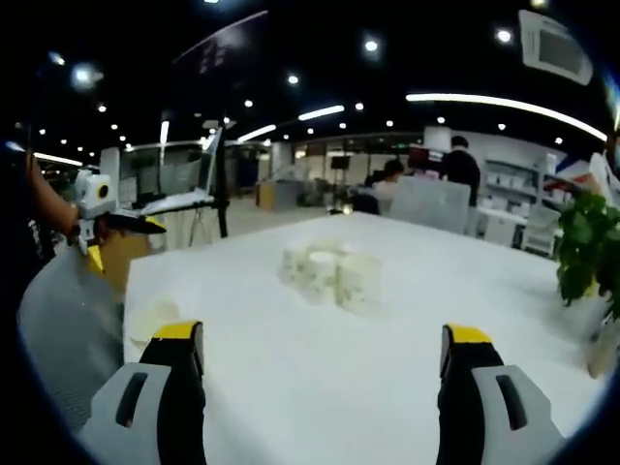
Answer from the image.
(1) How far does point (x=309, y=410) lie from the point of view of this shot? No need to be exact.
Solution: 16 cm
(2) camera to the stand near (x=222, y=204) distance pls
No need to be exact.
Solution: 78 cm
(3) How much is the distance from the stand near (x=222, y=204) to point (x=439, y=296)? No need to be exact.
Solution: 81 cm
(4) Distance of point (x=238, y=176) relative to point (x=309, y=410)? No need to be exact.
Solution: 606 cm
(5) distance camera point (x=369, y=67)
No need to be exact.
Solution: 238 cm
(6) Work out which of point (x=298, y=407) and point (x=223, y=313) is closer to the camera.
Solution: Point (x=298, y=407)
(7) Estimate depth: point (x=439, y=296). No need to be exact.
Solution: 36 cm
